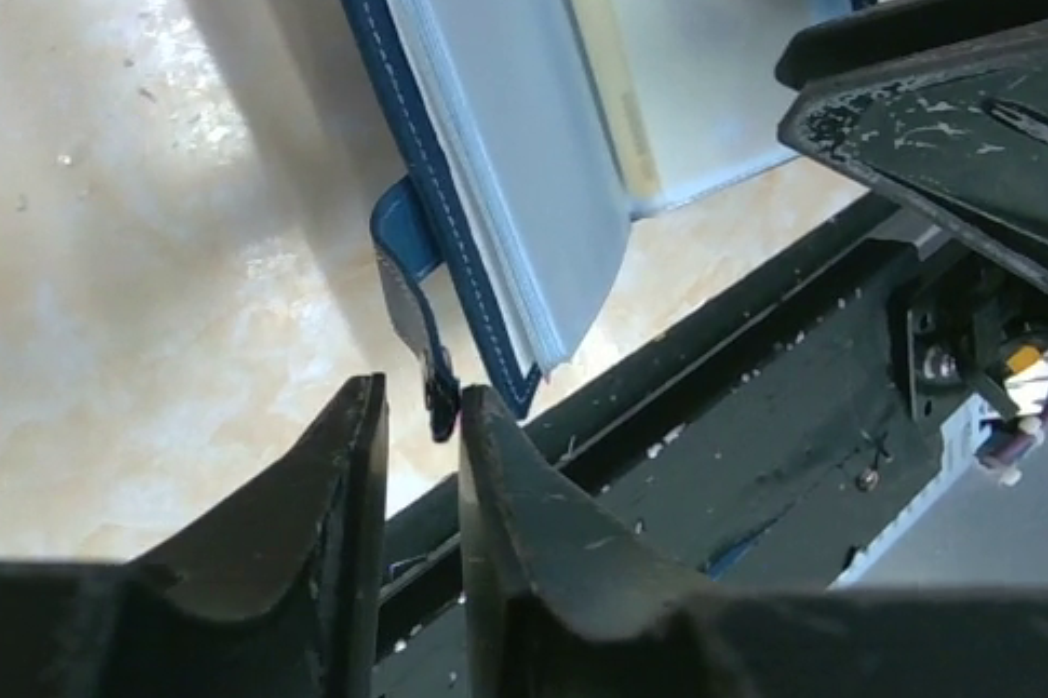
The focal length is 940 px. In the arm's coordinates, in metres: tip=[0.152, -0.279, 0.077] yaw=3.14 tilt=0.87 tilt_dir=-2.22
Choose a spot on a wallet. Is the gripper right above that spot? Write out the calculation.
Wallet: at (580, 1)
Going straight down, the gripper lands at: (242, 325)
Error right in the image: about 0.075 m
Error up in the image: about 0.069 m
Image right, in the arm's axes = (cos(yaw), sin(yaw)) = (cos(3.14), sin(3.14)) = (-1.000, 0.002)
Image up, in the arm's axes = (-sin(yaw), cos(yaw)) = (-0.002, -1.000)
Move = error right * image right + error up * image up = 0.075 * (-1.000, 0.002) + 0.069 * (-0.002, -1.000) = (-0.075, -0.069) m
Target = tip + move = (0.152, -0.279) + (-0.075, -0.069) = (0.077, -0.348) m
Length of the move = sqrt((-0.075)^2 + (-0.069)^2) = 0.102 m
Lined up (within 0.02 m)? 0.102 >= 0.02, so no
